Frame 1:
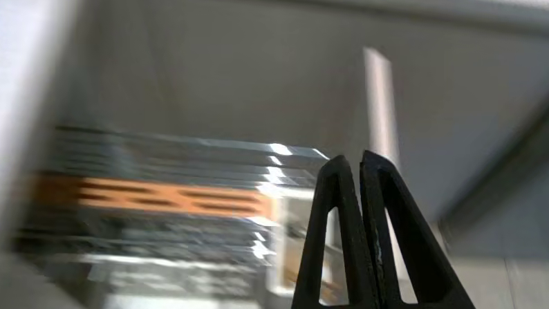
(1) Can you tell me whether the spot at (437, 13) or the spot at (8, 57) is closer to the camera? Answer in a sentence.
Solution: For the spot at (437, 13) versus the spot at (8, 57), closer to the camera is the spot at (8, 57).
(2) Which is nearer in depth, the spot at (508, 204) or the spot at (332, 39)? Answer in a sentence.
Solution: Out of the spot at (508, 204) and the spot at (332, 39), closest to the camera is the spot at (332, 39).
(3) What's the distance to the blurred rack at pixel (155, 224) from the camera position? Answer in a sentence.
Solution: From the lens, the blurred rack at pixel (155, 224) is about 70.6 centimetres away.
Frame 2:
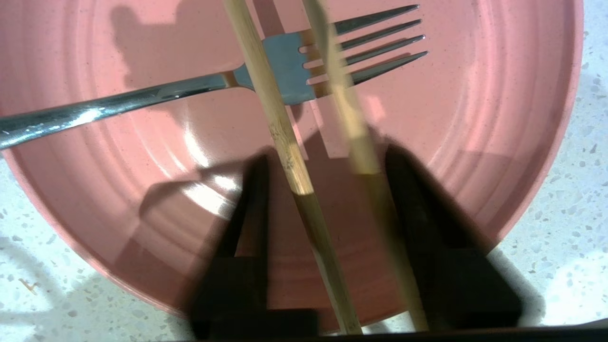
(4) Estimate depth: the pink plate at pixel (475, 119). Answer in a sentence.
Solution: From where the picture was taken, the pink plate at pixel (475, 119) is about 13.2 centimetres away.
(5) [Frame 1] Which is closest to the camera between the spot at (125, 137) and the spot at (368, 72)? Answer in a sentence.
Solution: For the spot at (125, 137) versus the spot at (368, 72), closer to the camera is the spot at (368, 72).
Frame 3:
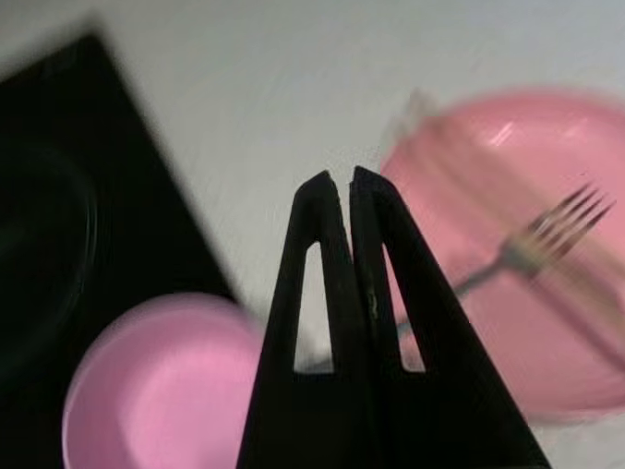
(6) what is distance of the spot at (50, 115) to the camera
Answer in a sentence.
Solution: The z-distance from the camera to the spot at (50, 115) is 50.3 centimetres.
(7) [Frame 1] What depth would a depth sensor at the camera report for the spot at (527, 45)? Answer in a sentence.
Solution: The depth at the spot at (527, 45) is 62.6 centimetres.
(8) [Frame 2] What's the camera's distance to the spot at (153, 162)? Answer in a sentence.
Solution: The distance between the lens and the spot at (153, 162) is 12.8 centimetres.
